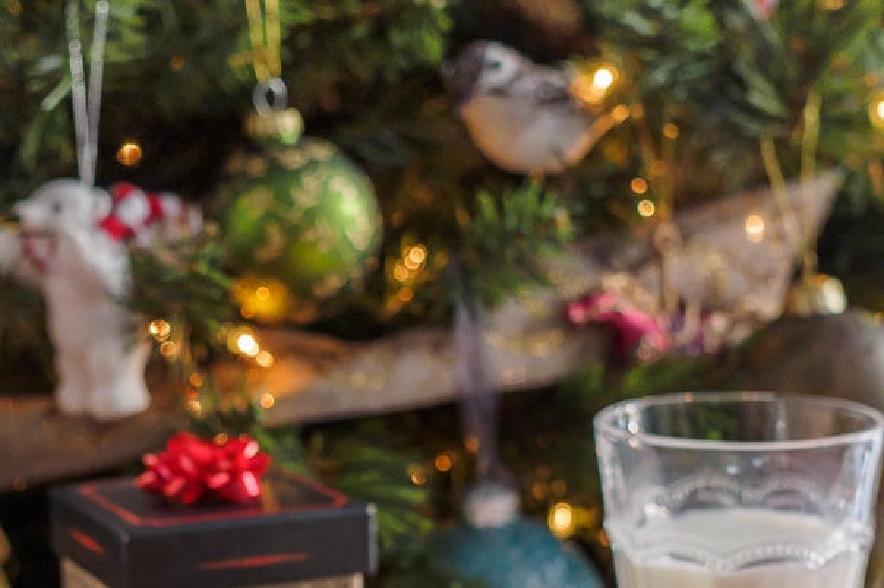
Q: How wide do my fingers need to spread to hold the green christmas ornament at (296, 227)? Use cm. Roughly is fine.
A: 8 centimeters
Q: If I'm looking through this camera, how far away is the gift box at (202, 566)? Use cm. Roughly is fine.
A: 72 centimeters
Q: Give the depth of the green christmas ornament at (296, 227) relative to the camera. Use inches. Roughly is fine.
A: 31 inches
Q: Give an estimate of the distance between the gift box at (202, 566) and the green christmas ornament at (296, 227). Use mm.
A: 151 millimeters
